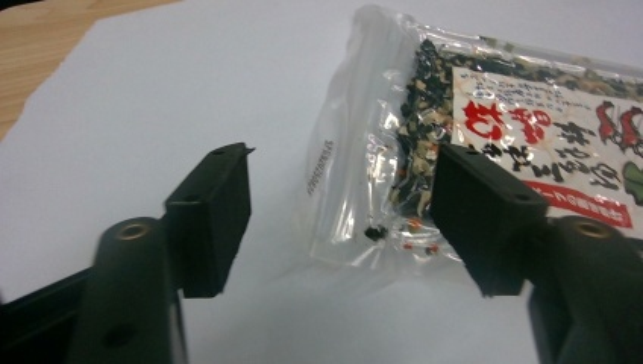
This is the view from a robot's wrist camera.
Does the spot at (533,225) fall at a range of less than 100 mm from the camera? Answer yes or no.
Yes
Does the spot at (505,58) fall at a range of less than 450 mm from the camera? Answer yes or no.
Yes
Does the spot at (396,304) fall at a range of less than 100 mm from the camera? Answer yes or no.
No
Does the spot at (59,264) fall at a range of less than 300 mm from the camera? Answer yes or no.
Yes
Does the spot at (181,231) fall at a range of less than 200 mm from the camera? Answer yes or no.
Yes
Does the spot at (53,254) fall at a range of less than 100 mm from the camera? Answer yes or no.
No
